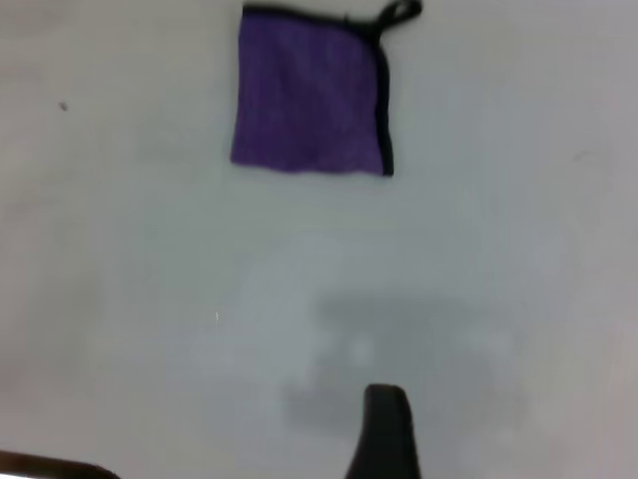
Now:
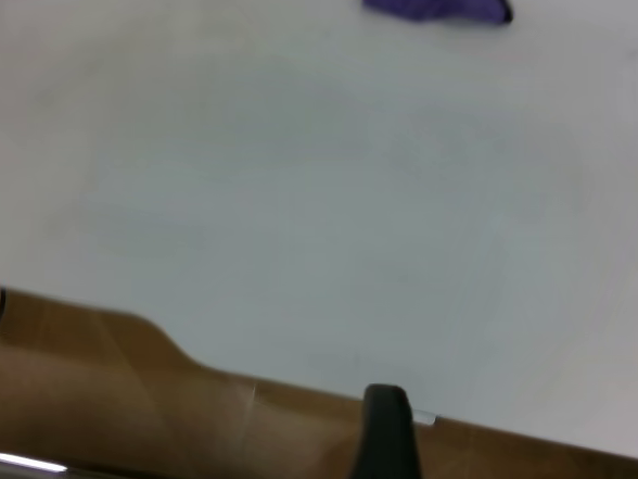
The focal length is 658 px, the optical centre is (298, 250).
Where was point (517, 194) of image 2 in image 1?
[466, 320]
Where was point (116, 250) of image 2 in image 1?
[70, 402]
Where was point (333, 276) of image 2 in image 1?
[288, 415]
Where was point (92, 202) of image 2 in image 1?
[42, 354]
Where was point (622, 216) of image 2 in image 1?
[570, 337]
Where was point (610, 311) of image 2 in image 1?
[558, 434]
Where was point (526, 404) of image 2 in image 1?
out of view
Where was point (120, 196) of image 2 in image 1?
[70, 345]
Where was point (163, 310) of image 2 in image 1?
[121, 461]
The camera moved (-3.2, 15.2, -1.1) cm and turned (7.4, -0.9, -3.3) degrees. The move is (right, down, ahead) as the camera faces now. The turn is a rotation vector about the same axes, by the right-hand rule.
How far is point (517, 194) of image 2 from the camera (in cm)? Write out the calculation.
In image 1: (466, 320)
Lens distortion: small
Without the rotation = (466, 320) rotated by (-7.4, 0.9, 3.3) degrees = (474, 418)
Disparity in y = 418 − 194 = 224 px
Pixels from centre = 418 − 250 = 168 px
Depth = (focal length × move down − pixels from centre × move ahead) ÷ disparity = (658 × 15.2 − 168 × (-1.1)) ÷ 224 = (10001.6 − (-184.8)) ÷ 224 = 10186.4 ÷ 224 = 45.5 cm
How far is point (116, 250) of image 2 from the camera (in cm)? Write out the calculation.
In image 1: (70, 402)
Lens distortion: small
Without the rotation = (70, 402) rotated by (-7.4, 0.9, 3.3) degrees = (62, 480)
Disparity in y = 480 − 250 = 230 px
Pixels from centre = 480 − 250 = 230 px
Depth = (focal length × move down − pixels from centre × move ahead) ÷ disparity = (658 × 15.2 − 230 × (-1.1)) ÷ 230 = (10001.6 − (-253)) ÷ 230 = 10254.6 ÷ 230 = 44.6 cm
